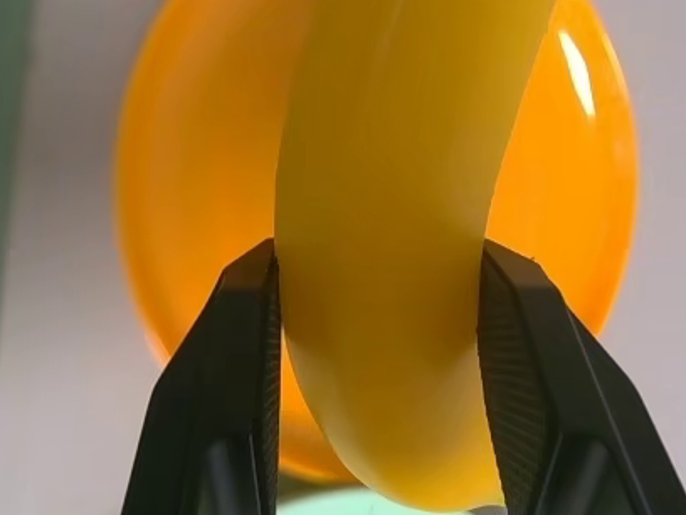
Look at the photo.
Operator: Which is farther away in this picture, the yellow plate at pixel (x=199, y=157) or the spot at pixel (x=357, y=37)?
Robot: yellow plate at pixel (x=199, y=157)
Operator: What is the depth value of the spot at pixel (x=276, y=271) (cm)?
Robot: 11.7
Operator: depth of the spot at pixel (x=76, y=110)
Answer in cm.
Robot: 18.9
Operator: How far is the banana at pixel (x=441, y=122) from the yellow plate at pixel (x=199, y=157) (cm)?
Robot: 11.6
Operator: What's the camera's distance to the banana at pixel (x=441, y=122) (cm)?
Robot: 10.1
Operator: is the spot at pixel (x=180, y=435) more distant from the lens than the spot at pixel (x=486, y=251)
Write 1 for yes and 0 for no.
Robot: 0
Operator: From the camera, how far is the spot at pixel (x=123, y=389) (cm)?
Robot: 20.4
